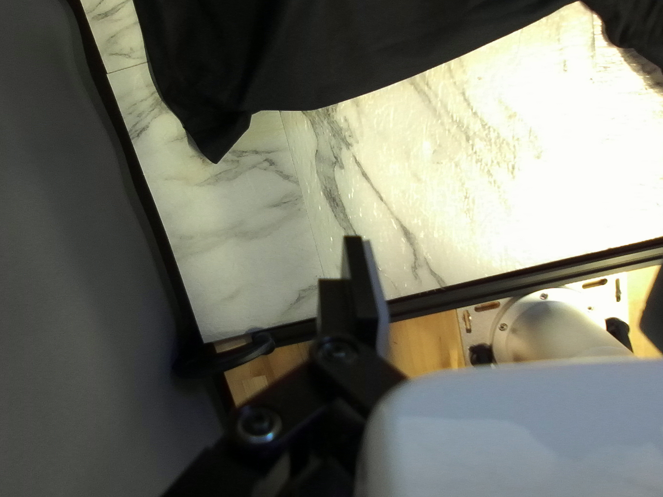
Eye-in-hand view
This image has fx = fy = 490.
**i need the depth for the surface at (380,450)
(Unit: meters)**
0.073 meters

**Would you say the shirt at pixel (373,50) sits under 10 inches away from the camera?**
Nope

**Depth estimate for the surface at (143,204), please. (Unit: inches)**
20.9 inches

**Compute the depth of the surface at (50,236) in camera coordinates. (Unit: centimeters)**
38.1 centimeters

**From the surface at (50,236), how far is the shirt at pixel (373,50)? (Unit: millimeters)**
329 millimeters

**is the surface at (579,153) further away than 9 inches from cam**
Yep

